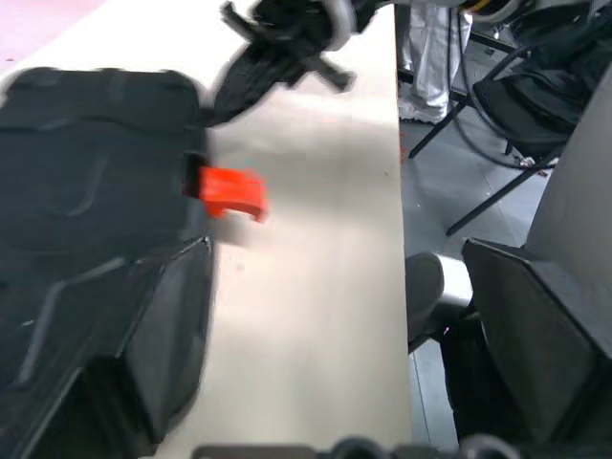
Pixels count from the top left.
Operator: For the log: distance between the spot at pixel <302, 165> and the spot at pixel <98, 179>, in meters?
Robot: 0.152 m
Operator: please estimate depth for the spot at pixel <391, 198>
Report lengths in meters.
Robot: 0.296 m
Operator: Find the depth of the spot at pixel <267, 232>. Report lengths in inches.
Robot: 10.0 in
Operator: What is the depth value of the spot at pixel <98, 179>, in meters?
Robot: 0.202 m
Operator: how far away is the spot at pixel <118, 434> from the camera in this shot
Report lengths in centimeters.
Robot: 6.2 cm
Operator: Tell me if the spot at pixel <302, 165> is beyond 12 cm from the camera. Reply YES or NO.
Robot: YES
